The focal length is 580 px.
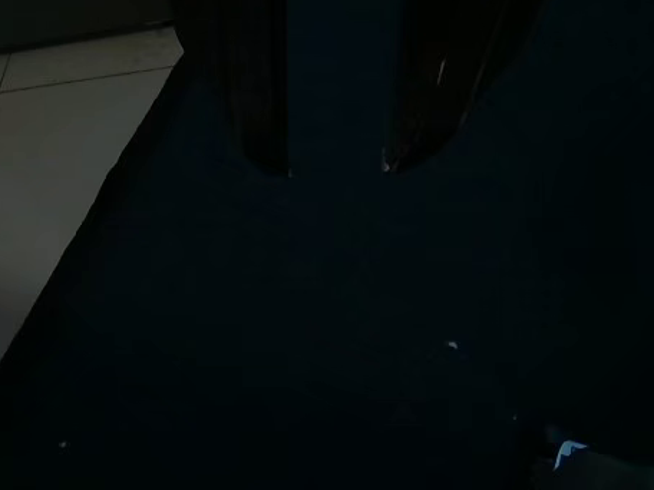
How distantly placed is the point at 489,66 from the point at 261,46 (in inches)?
1.13

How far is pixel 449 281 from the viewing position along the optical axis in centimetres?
37.2

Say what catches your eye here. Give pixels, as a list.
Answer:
- dark mat (260, 367)

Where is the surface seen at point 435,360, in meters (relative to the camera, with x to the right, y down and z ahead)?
(0.064, 0.069, 0.356)

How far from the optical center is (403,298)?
1.219 feet

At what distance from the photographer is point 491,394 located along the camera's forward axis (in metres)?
0.346

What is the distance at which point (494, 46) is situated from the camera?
0.232 feet

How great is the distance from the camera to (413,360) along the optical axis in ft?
1.172

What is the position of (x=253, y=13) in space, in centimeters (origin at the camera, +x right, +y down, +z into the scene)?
(-0.8, -2.7, 6.5)

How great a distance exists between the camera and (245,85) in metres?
0.074

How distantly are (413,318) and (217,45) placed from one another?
313 millimetres

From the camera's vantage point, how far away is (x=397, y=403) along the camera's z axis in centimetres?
34.9

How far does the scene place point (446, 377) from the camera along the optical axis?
13.85 inches
